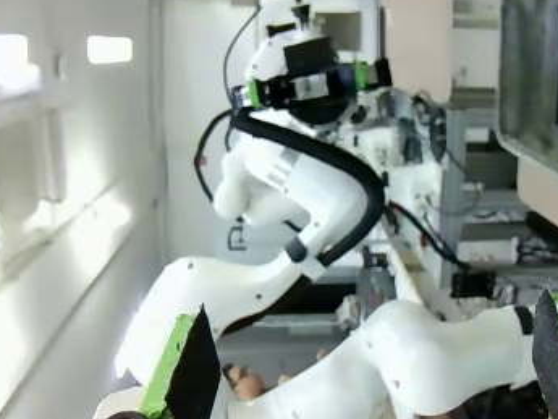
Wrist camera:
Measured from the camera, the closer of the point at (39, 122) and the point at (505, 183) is the point at (505, 183).
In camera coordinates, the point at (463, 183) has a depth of 5.7 ft.
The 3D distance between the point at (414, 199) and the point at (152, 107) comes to 13.8 ft.
